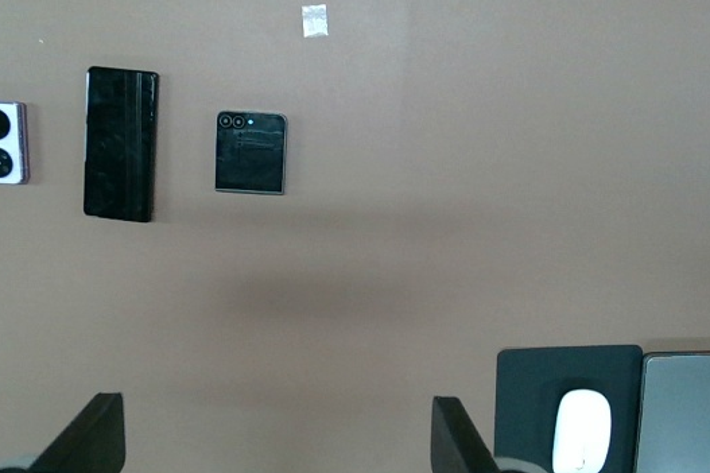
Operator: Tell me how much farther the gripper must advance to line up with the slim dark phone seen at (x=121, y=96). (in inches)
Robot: 14.9
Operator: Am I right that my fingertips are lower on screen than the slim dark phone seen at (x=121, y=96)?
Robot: yes
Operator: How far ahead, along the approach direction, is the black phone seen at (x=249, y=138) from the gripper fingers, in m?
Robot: 0.386
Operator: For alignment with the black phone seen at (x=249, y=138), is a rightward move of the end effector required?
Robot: no
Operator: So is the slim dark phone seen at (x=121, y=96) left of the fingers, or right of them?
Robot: left
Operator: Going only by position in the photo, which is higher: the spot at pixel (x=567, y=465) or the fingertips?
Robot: the fingertips
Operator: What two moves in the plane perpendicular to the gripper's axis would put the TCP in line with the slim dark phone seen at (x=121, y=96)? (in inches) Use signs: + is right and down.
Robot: -7.3, -5.7
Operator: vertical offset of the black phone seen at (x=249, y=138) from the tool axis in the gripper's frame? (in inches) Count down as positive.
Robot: -4.1
